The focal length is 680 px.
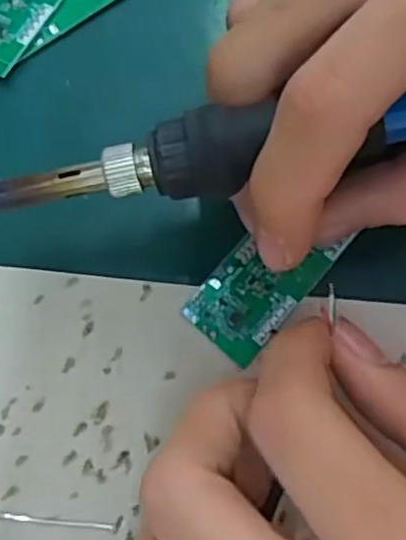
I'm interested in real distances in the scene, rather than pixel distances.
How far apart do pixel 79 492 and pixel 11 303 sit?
0.184 ft

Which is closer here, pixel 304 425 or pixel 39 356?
pixel 304 425

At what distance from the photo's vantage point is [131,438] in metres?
0.196

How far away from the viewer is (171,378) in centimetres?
20.0

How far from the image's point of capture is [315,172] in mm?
145

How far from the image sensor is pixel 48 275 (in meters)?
0.201

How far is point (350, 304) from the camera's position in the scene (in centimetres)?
20.5

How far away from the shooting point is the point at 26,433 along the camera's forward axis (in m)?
0.195

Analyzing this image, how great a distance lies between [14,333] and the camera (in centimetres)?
19.9

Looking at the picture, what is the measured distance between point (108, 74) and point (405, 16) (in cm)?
11.3

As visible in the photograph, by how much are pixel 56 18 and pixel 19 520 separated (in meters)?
0.155

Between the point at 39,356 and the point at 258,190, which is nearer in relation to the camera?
the point at 258,190

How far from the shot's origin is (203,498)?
0.477 ft

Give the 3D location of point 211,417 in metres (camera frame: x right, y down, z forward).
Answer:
(0.002, 0.034, 0.164)

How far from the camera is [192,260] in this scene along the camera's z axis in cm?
20.7

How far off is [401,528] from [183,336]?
0.296ft

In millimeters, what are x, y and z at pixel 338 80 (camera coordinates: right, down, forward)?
(27, -38, 136)

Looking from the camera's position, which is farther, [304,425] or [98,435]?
[98,435]

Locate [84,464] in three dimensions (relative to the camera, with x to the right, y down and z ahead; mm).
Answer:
(-33, 54, 194)

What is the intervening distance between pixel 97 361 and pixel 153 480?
0.056 meters

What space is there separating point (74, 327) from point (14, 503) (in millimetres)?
50
